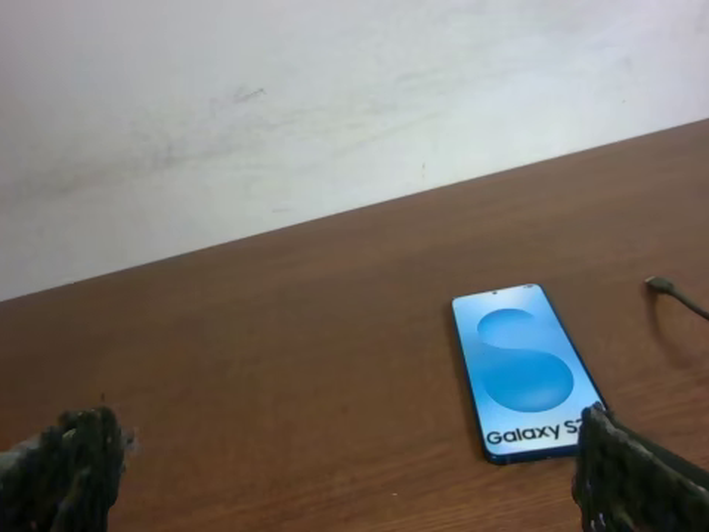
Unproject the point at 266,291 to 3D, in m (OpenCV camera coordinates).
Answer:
(-0.091, 0.027, 0.501)

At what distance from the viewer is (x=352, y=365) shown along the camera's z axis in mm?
373

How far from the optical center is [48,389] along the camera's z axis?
43.9 centimetres

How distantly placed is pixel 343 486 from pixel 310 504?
0.02 m

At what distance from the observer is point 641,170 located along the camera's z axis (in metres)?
0.54

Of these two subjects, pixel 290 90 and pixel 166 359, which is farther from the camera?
pixel 290 90

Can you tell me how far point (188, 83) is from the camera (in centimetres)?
53.8

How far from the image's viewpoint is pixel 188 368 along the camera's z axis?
41.8cm

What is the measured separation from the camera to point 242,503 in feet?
0.95

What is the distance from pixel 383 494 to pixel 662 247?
0.32 metres

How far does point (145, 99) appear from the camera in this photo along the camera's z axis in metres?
0.54

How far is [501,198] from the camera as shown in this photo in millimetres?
558

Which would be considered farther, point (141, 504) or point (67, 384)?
point (67, 384)

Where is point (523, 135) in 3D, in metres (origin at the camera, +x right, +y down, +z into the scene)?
(0.215, -0.166, 0.606)

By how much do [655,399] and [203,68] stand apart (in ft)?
1.71

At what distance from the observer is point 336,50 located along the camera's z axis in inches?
21.15

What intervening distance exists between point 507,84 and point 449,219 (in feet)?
0.61

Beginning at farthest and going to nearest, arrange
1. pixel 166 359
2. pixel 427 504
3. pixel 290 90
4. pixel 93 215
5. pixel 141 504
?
1. pixel 93 215
2. pixel 290 90
3. pixel 166 359
4. pixel 141 504
5. pixel 427 504

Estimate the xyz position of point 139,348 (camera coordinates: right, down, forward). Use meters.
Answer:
(-0.208, 0.079, 0.465)

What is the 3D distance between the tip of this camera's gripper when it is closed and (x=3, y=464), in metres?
0.06

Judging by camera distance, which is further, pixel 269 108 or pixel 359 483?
pixel 269 108

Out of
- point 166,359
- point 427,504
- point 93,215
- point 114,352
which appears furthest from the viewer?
point 93,215

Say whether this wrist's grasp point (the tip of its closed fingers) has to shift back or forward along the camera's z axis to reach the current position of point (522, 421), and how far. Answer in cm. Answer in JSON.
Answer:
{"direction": "forward", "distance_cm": 18.9}

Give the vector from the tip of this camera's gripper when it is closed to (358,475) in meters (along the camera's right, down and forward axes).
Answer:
(0.002, 0.092, 0.193)

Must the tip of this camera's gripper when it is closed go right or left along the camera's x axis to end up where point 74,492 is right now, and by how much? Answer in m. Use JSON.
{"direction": "left", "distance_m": 0.047}

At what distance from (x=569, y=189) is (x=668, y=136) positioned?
182 mm

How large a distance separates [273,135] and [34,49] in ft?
0.86
